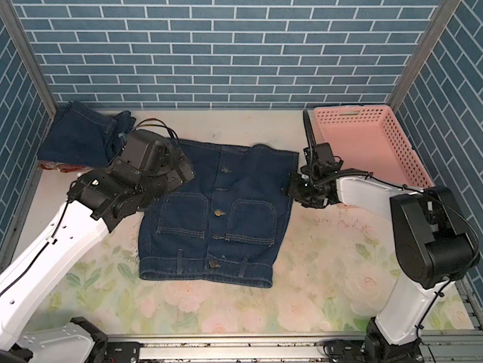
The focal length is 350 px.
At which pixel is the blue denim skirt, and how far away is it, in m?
(79, 135), 1.060 m
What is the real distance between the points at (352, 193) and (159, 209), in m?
0.519
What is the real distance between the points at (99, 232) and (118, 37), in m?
0.728
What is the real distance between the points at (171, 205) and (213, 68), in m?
0.467
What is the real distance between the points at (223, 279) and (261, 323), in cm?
12.9
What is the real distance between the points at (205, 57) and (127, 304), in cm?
72.8
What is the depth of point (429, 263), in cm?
49.7
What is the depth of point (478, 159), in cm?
86.8
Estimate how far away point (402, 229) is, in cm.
52.5
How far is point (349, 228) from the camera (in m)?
0.963
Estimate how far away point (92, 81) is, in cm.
119.4
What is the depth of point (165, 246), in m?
0.911
